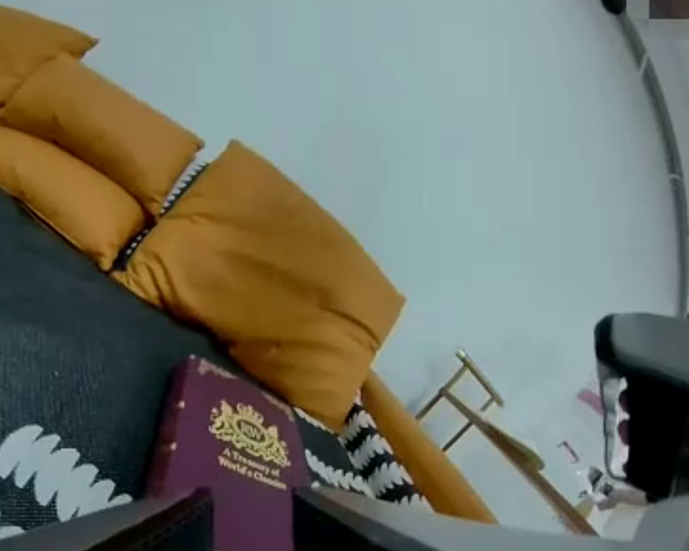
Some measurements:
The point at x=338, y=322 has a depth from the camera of 574 millimetres.
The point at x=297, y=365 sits 499 millimetres from the camera.
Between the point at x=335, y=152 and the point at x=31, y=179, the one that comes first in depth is the point at x=31, y=179.
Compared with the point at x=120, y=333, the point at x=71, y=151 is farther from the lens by 98 millimetres.
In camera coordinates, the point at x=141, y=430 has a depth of 181 millimetres.
